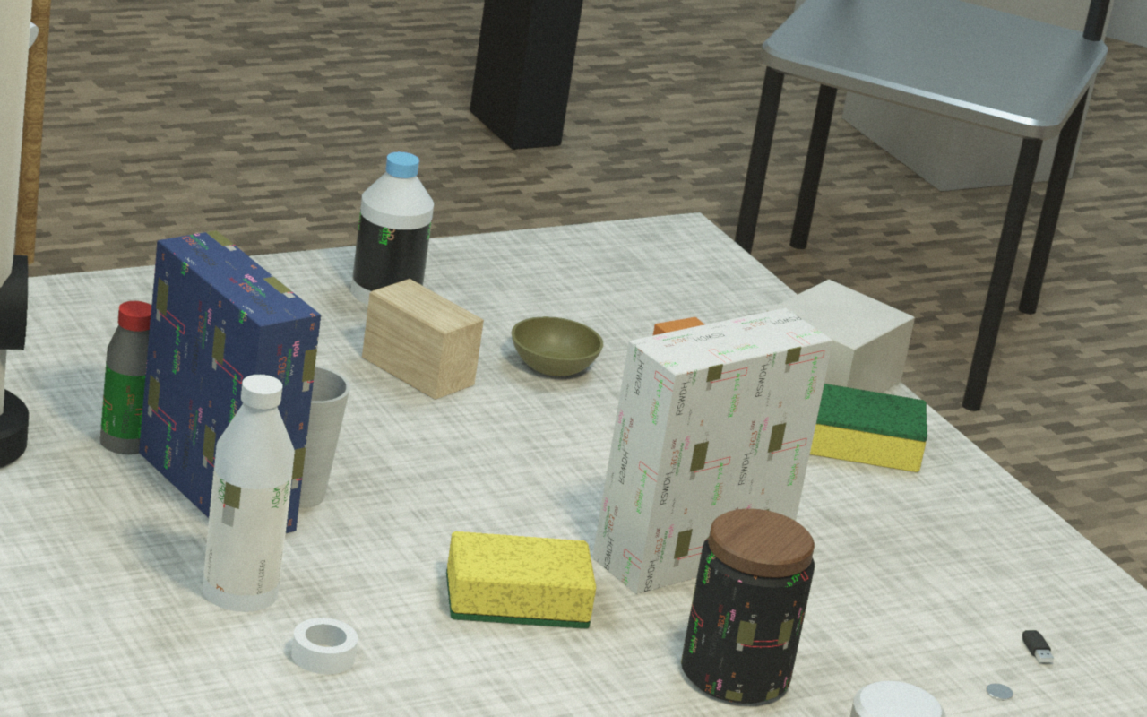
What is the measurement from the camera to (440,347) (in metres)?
2.616

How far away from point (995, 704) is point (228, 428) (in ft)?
2.094

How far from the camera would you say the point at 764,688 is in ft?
7.433

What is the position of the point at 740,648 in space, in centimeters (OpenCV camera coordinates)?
(12.7, 22.1, 224.4)

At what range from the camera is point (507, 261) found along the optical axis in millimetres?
2919

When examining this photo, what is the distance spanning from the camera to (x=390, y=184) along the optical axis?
2749 millimetres

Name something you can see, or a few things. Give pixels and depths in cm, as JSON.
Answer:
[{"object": "box", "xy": [706, 439], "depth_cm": 235.9}, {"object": "bottle", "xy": [249, 503], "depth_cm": 224.3}]

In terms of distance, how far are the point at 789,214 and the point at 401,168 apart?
215.3cm

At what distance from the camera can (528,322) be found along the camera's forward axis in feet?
8.997

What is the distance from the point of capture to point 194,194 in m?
4.576

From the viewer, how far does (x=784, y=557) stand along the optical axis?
7.292 feet

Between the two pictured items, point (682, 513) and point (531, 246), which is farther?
point (531, 246)

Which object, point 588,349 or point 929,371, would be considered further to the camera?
point 929,371

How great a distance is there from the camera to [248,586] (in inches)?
89.70

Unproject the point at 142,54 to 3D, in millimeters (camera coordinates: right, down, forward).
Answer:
(-737, -520, 5047)

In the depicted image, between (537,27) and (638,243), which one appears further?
(537,27)

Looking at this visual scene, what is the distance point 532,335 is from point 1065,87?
66.50 inches

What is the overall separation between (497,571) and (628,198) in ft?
8.264
